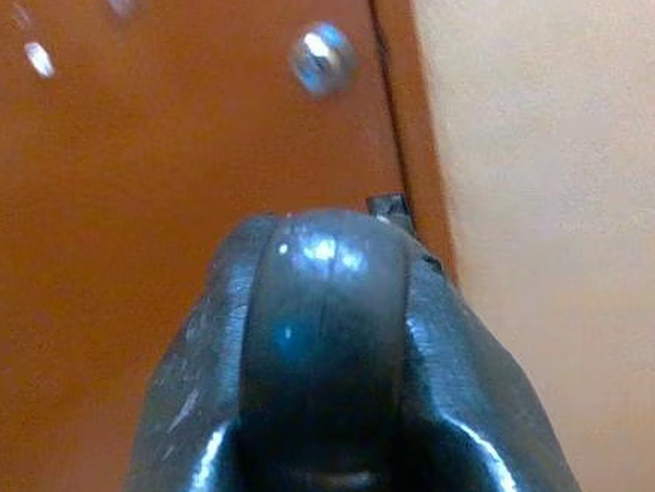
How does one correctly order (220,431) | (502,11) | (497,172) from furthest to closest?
(497,172)
(502,11)
(220,431)

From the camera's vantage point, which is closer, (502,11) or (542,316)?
(502,11)

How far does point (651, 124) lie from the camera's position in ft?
1.785

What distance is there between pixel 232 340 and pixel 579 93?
0.556 meters

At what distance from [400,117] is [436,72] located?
0.054m

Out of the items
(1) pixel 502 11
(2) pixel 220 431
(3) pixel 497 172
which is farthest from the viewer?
(3) pixel 497 172

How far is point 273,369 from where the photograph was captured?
5.9cm

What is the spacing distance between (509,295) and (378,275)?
0.618m

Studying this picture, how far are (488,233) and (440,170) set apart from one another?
8.1cm

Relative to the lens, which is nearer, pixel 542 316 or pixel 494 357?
pixel 494 357

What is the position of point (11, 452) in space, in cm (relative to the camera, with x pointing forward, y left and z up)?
(94.2, 50.6, -33.1)

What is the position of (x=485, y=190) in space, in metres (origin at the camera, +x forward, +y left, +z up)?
(0.611, -0.156, 0.057)

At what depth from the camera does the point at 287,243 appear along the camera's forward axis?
6.4cm

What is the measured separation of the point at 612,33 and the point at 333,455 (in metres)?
0.554

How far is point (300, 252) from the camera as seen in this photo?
0.062 m

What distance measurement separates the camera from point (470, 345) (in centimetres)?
6.8

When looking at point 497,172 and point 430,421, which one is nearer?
point 430,421

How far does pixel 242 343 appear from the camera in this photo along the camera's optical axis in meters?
0.063

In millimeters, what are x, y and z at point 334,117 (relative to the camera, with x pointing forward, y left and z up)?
(613, -7, 133)

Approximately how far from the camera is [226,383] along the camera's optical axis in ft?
0.202

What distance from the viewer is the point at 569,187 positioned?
58.7 cm

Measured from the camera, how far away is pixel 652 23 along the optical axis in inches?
19.98

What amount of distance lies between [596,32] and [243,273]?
0.542m
